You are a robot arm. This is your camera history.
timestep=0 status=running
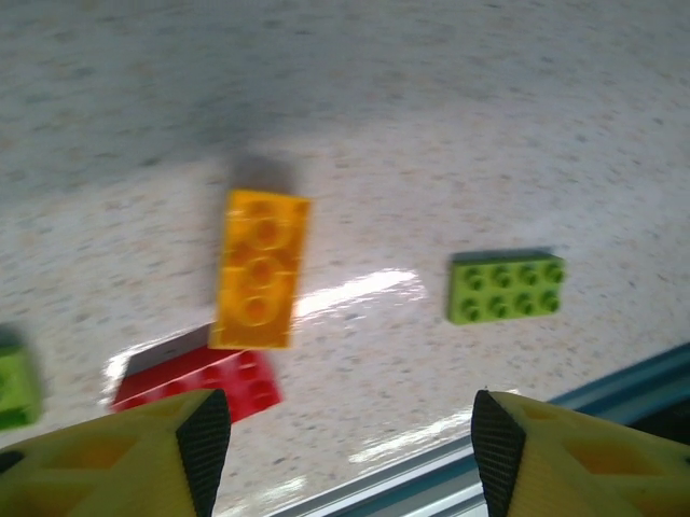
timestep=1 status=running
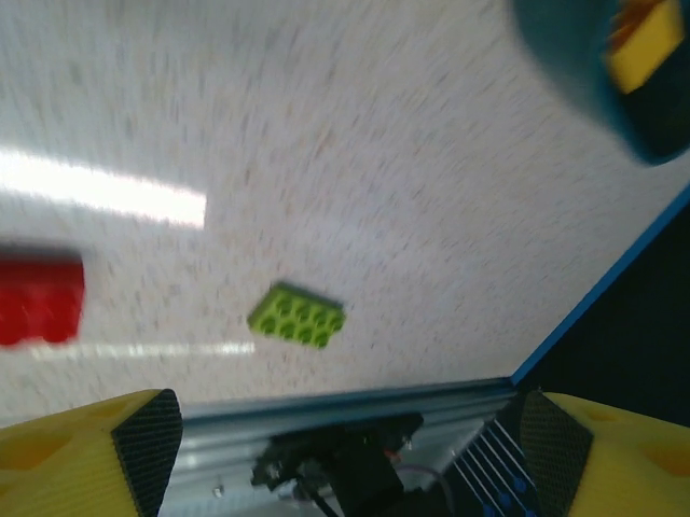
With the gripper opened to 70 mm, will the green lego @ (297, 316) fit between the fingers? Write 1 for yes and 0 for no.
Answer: 1
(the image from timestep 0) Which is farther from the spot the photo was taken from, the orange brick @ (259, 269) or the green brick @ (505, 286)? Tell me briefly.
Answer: The green brick is farther.
